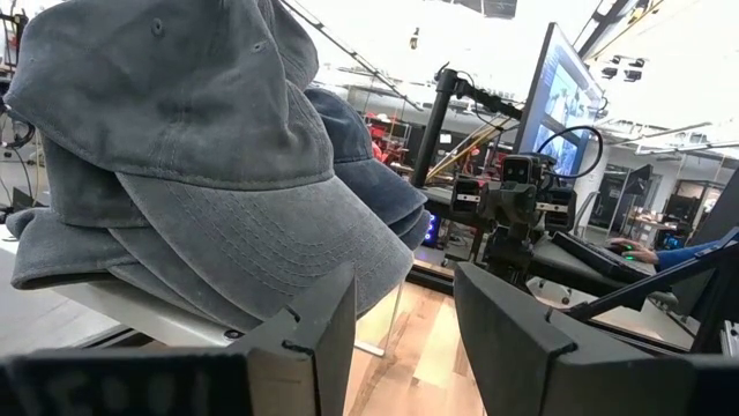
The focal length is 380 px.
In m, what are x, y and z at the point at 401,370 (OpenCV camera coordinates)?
(0.032, 0.177, 0.415)

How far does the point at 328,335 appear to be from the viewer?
6.9 centimetres

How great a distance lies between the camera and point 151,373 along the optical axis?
35 mm

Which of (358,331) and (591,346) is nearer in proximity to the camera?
(591,346)

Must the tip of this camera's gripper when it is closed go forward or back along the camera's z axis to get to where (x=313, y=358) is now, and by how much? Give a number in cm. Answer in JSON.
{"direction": "back", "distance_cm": 4.9}

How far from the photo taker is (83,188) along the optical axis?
0.187m

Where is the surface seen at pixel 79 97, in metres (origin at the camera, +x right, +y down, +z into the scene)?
(-0.141, -0.055, 0.178)

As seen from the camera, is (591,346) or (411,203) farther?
(411,203)

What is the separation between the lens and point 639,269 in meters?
0.741

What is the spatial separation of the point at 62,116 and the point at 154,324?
4.31 inches

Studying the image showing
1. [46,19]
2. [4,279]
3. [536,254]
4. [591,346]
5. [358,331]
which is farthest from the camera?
[536,254]

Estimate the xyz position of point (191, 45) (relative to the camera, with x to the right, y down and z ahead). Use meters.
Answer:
(-0.097, -0.089, 0.199)

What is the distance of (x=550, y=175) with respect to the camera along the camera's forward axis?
1.910ft

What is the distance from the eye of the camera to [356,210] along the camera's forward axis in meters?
0.224

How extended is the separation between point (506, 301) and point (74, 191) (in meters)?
0.212

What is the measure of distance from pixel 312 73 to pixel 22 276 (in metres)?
0.215

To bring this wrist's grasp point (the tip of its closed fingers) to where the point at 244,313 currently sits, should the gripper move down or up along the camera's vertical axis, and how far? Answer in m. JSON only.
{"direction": "down", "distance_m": 0.032}

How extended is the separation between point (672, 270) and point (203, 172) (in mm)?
686

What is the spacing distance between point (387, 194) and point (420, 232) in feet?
0.180

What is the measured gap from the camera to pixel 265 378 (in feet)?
0.136

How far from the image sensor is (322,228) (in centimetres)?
20.3

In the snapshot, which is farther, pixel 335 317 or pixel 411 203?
pixel 411 203

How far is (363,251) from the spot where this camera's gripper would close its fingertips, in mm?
101

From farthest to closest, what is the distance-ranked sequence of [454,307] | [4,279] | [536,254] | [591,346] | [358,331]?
[536,254] → [454,307] → [358,331] → [4,279] → [591,346]

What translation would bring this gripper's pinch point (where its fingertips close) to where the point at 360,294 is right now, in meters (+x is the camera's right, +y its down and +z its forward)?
(-0.016, 0.025, 0.089)

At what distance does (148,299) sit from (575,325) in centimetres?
20.2

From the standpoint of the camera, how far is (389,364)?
42.4cm
